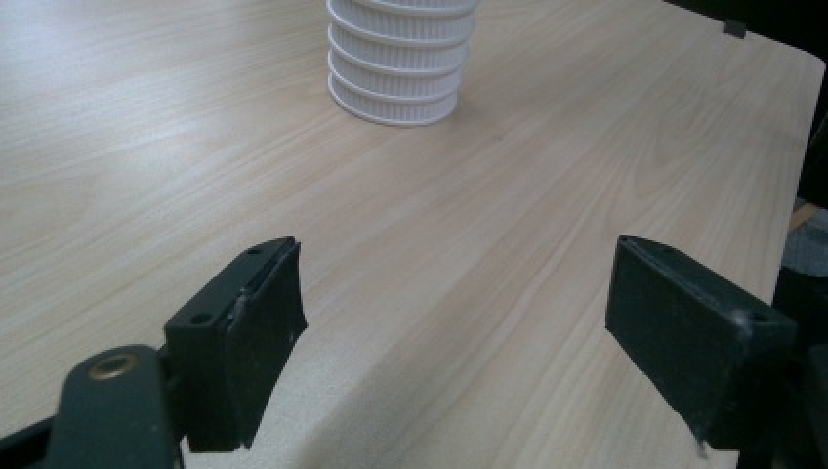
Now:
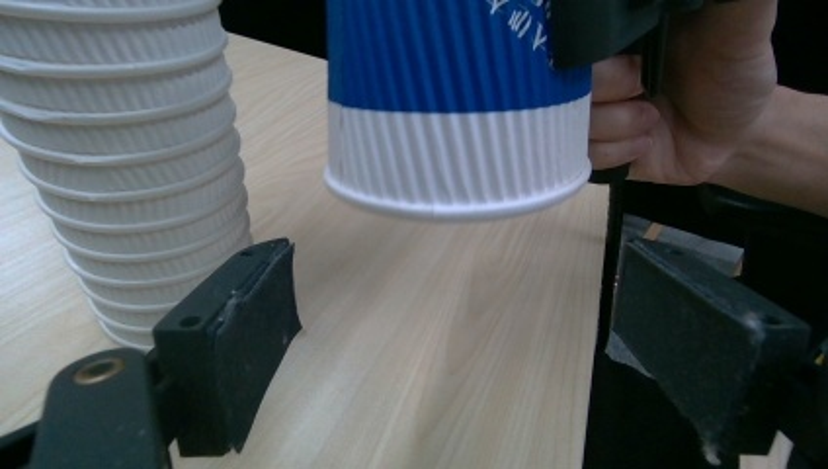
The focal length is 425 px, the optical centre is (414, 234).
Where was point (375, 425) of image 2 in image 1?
[569, 213]
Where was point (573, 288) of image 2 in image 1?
[769, 164]
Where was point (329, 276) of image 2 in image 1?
[519, 104]
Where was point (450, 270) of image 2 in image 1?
[636, 123]
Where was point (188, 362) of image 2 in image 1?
on the gripper
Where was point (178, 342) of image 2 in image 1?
on the gripper
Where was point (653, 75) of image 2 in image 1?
out of view
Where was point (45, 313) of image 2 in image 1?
[290, 81]
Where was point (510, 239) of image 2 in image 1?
[700, 112]
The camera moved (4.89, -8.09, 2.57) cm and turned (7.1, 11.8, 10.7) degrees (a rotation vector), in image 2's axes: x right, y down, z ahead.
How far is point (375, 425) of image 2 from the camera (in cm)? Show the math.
Same point in image 1: (569, 213)
Lens distortion: small
Without the rotation = (569, 213) rotated by (-7.1, -11.8, -10.7) degrees = (474, 246)
Shift in y = 246 - 425 = -179 px
Pixels from centre = 246 - 234 = 12 px
Depth = (focal length × move down - pixels from centre × move ahead) / shift = (425 × (-8.09) - 12 × 2.57) / (-179) = (-3438.25 - 30.84) / (-179) = -3469.09 / (-179) = 19.4 cm
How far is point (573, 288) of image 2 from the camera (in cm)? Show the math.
Same point in image 1: (769, 164)
Lens distortion: small
Without the rotation = (769, 164) rotated by (-7.1, -11.8, -10.7) degrees = (625, 175)
Shift in y = 175 - 288 = -113 px
Pixels from centre = 175 - 234 = -59 px
Depth = (focal length × move down - pixels from centre × move ahead) / shift = (425 × (-8.09) - (-59) × 2.57) / (-113) = (-3438.25 - (-151.63)) / (-113) = -3286.62 / (-113) = 29.1 cm
